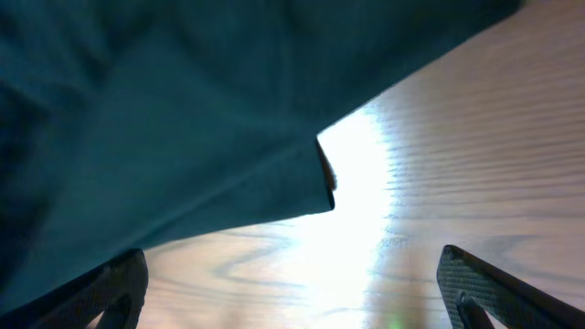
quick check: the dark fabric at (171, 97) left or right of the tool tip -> left
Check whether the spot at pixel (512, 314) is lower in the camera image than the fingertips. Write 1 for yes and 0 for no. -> 1
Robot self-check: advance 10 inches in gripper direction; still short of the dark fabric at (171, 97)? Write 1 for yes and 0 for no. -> 0
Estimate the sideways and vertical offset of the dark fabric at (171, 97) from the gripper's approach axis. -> left 3.1 inches and up 1.1 inches
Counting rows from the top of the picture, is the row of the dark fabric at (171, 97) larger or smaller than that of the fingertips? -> smaller
